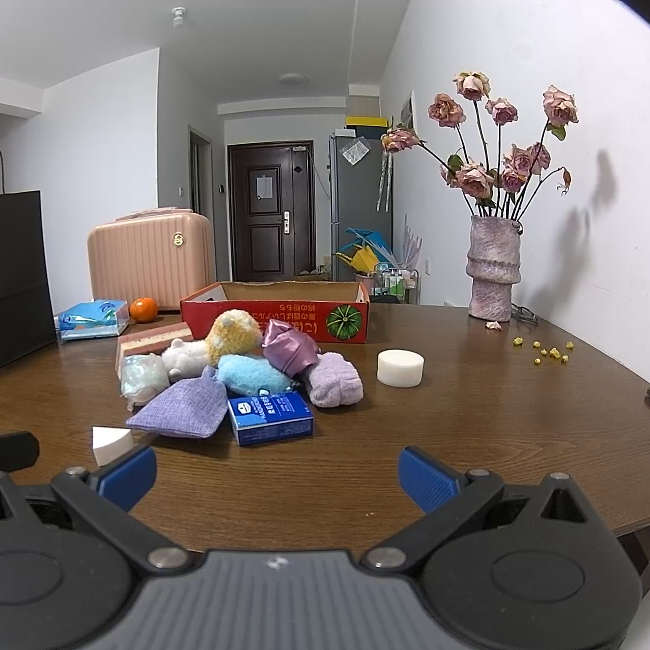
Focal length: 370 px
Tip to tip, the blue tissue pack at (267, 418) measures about 7.6 centimeters.
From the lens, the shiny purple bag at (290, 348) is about 40.7 centimeters away.
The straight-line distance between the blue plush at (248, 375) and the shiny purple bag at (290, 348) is 5.4 centimeters.
